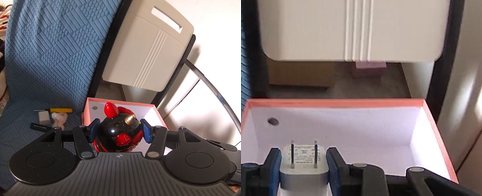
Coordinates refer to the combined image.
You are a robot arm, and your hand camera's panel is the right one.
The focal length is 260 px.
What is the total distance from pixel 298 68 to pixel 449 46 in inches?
30.75

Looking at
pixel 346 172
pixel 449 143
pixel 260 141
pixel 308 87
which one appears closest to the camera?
pixel 346 172

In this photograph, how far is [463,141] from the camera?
1.889 ft

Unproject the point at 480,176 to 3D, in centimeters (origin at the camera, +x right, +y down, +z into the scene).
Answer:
(26.0, 16.3, 50.1)

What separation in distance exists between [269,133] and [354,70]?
825mm

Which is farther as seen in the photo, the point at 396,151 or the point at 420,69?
the point at 420,69

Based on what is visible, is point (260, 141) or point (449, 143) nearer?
point (260, 141)

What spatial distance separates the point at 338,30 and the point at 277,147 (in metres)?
0.245

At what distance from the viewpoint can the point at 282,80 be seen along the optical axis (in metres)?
1.084

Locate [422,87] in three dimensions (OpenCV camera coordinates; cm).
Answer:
(23.7, -3.8, 99.7)

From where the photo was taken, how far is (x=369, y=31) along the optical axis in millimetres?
385

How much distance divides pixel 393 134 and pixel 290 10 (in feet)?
0.928

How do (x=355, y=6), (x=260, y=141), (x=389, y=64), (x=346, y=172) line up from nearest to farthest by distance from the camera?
(x=346, y=172) < (x=355, y=6) < (x=260, y=141) < (x=389, y=64)

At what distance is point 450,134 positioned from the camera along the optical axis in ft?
2.128

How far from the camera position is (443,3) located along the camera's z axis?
1.236 feet

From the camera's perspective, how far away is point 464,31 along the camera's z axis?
0.567 meters

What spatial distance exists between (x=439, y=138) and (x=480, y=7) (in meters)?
0.303

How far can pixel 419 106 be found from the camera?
445mm

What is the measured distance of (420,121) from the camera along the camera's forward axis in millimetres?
449

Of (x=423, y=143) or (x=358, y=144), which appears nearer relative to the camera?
(x=423, y=143)

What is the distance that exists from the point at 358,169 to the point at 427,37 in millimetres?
347

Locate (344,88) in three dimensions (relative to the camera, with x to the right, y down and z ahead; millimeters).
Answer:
(-76, -46, 1201)

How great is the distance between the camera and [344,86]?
3.955 ft
